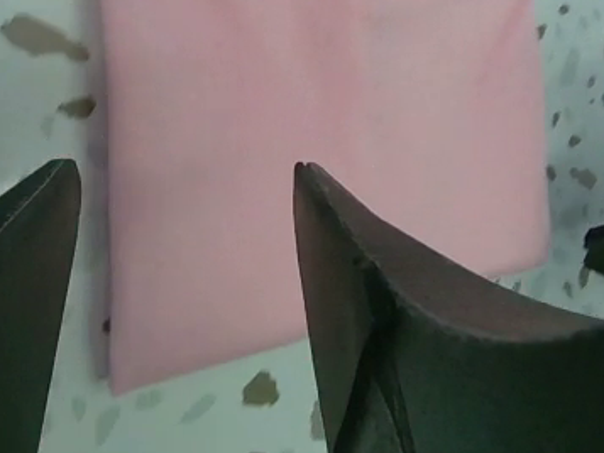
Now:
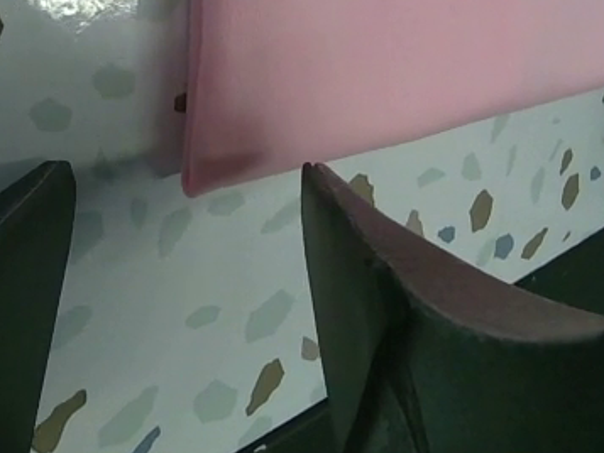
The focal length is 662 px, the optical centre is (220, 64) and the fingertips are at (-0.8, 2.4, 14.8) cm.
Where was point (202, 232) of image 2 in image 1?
[132, 423]
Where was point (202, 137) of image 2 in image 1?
[122, 346]
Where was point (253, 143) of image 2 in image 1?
[159, 353]
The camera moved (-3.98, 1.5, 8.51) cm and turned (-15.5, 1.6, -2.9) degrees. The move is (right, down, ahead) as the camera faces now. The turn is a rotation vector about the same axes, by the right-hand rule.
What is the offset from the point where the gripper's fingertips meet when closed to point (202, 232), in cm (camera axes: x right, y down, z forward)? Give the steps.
Same point in image 1: (132, 423)
Lens distortion: small
Corrected for the turn = (132, 423) rotated by (15.5, -1.6, 2.9) degrees = (110, 213)
Shift in x = 110 − 202 = -92 px
Pixels from centre = 110 − 220 = -110 px
Depth = (focal length × move right − pixels from centre × move ahead) ÷ shift = (662 × (-3.98) − (-110) × 8.51) ÷ (-92) = (-2634.76 − (-936.1)) ÷ (-92) = -1698.66 ÷ (-92) = 18.5 cm
Right of the camera = (x − centre x) × depth ÷ focal length = (202 − 220) × 18.5 ÷ 662 = -0.5 cm
Down from the camera = (y − centre y) × depth ÷ focal length = (232 − 64) × 18.5 ÷ 662 = 4.7 cm
From the fingertips = (right, down, depth) − fingertips = (-0.5, 4.7, 18.5) − (-0.8, 2.4, 14.8) = (0.3, 2.3, 3.7) cm
Between the fingers? no
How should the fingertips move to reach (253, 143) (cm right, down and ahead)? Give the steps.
Same point in image 1: (159, 353)
Lens distortion: small
Corrected for the turn = (159, 353) rotated by (15.5, -1.6, 2.9) degrees = (136, 155)
Shift in x = 136 − 253 = -117 px
Pixels from centre = 136 − 220 = -84 px
Depth = (focal length × move right − pixels from centre × move ahead) ÷ shift = (662 × (-3.98) − (-84) × 8.51) ÷ (-117) = (-2634.76 − (-714.84)) ÷ (-117) = -1919.92 ÷ (-117) = 16.4 cm
Right of the camera = (x − centre x) × depth ÷ focal length = (253 − 220) × 16.4 ÷ 662 = 0.8 cm
Down from the camera = (y − centre y) × depth ÷ focal length = (143 − 64) × 16.4 ÷ 662 = 2.0 cm
From the fingertips = (right, down, depth) − fingertips = (0.8, 2.0, 16.4) − (-0.8, 2.4, 14.8) = (1.6, -0.4, 1.6) cm
Between the fingers? maybe
